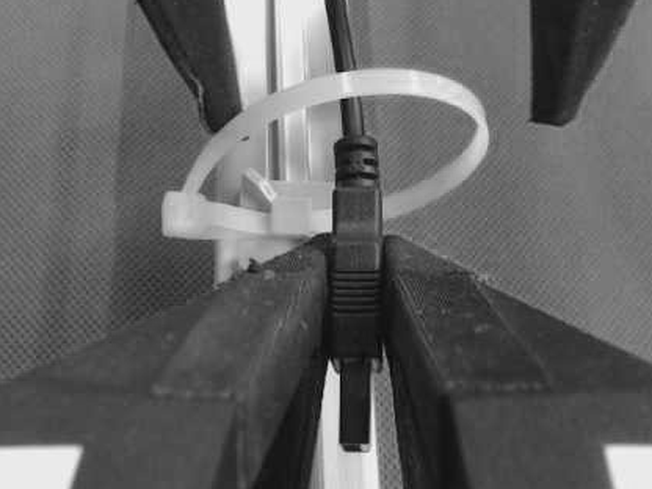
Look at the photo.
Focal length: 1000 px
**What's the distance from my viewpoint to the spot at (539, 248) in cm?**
23.2 centimeters from the camera.

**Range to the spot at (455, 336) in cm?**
I'd say 9.5 centimeters.

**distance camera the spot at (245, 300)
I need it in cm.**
Its depth is about 11.1 centimeters.

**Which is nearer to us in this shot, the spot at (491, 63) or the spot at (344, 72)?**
The nearer one is the spot at (344, 72).

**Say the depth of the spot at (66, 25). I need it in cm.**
About 24.4 centimeters.

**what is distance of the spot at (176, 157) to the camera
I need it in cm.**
Depth: 23.0 centimeters.

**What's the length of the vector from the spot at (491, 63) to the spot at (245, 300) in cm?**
I'd say 16.5 centimeters.

